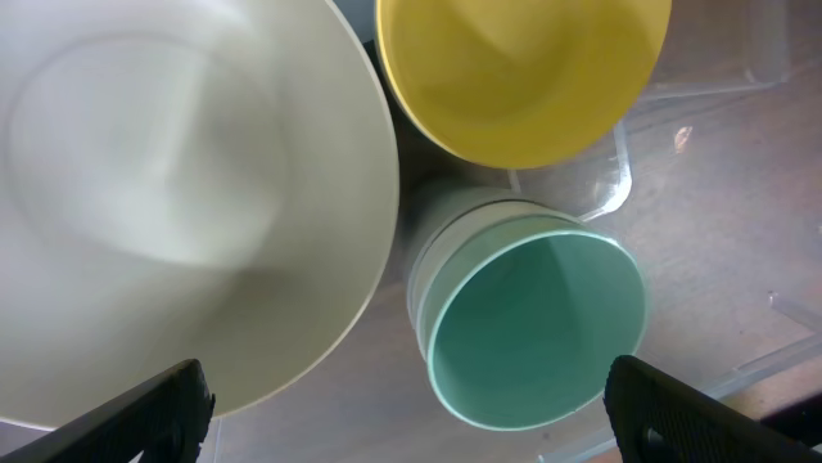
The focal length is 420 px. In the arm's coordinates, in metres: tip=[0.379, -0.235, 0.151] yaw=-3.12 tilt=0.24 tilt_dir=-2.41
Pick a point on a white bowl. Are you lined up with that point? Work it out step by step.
White bowl: at (198, 167)
Going straight down, the gripper lands at: (373, 250)
Error right in the picture ≈ -0.078 m
Error up in the picture ≈ 0.031 m
Picture right, in the arm's axes = (cos(yaw), sin(yaw)) = (cos(-3.12), sin(-3.12)) = (-1.000, -0.022)
Picture up, in the arm's axes = (-sin(yaw), cos(yaw)) = (0.022, -1.000)
Move = error right × picture right + error up × picture up = -0.078 × (-1.000, -0.022) + 0.031 × (0.022, -1.000) = (0.079, -0.029) m
New position = tip + move = (0.379, -0.235) + (0.079, -0.029) = (0.458, -0.264) m
Distance to move = √(0.079² + (-0.029)²) = 0.084 m
Lined up (within 0.02 m)? 0.084 ≥ 0.02, so no
